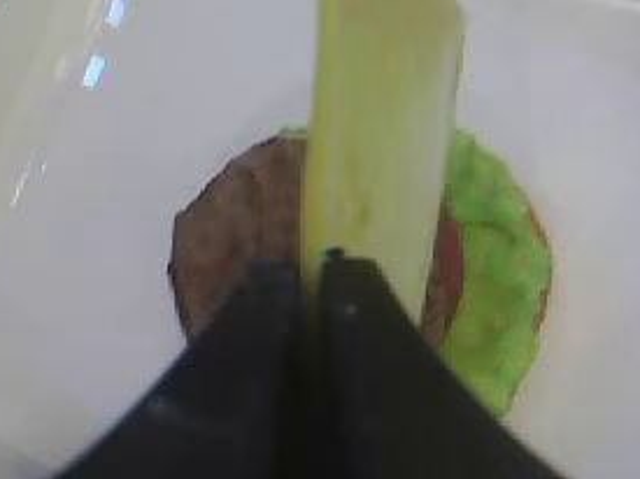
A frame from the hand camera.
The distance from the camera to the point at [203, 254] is 36 cm.
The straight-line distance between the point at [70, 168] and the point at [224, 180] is 10 cm.
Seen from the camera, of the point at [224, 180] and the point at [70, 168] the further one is the point at [70, 168].
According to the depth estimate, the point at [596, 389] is 35 cm from the camera.
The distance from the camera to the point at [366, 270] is 12 cm.
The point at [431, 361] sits 10 cm from the camera.
